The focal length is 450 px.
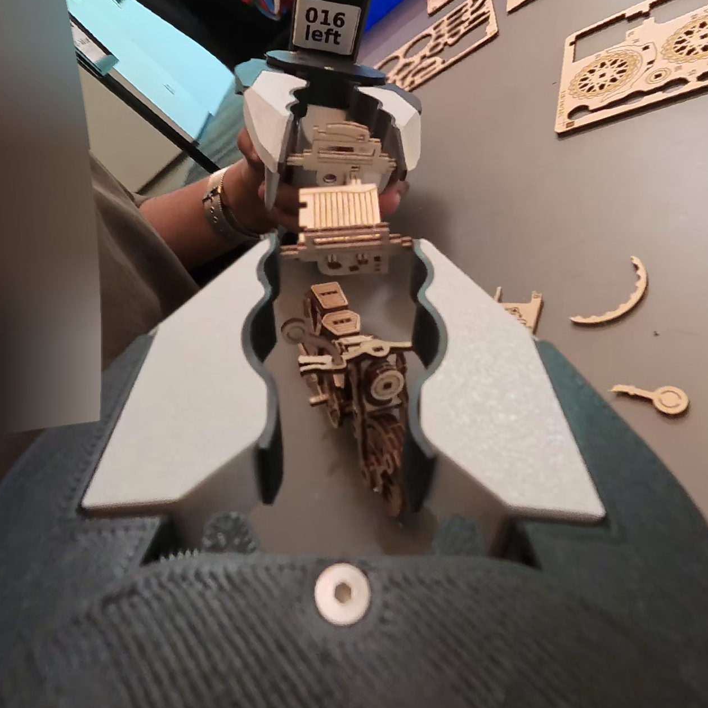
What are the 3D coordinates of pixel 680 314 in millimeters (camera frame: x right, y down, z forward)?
(115, -16, 161)

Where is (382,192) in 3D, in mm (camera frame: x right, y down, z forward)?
(15, -85, 222)

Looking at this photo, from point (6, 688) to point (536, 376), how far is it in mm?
81

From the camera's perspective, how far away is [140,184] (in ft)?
12.96

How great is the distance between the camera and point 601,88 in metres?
0.22

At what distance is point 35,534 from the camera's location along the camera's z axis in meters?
0.06

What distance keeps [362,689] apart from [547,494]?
0.04m

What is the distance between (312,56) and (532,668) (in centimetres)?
30.2

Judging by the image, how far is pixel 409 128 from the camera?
7.24 inches

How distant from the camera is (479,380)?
3.33 inches

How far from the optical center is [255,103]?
18.1 centimetres

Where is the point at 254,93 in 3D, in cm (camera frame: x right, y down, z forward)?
(-4.5, -11.8, 18.5)

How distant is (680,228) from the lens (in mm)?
173

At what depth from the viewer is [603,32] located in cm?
24.5

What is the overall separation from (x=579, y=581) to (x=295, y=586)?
0.03 m

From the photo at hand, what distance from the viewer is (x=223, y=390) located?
0.08 metres
